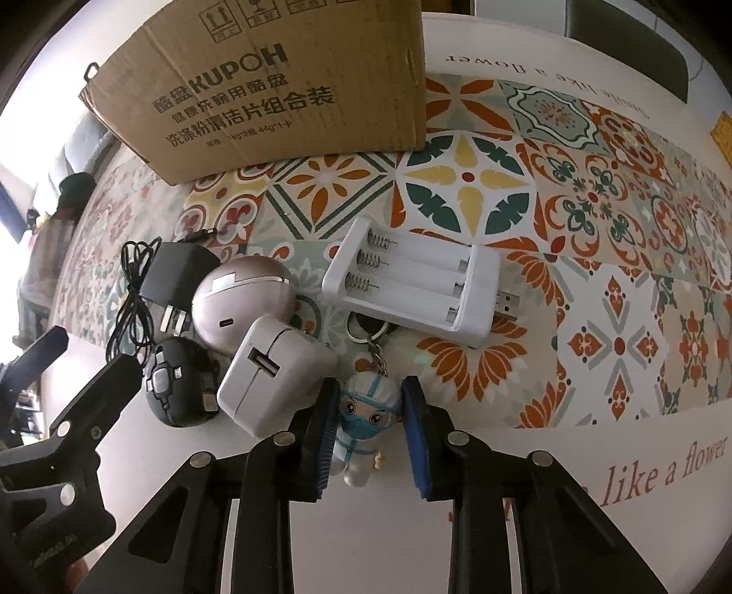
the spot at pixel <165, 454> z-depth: 0.140 m.
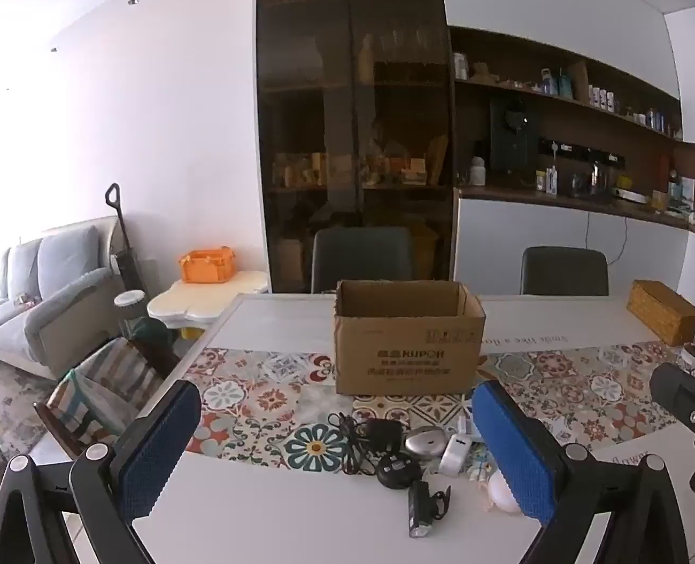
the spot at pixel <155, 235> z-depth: 1.874 m.
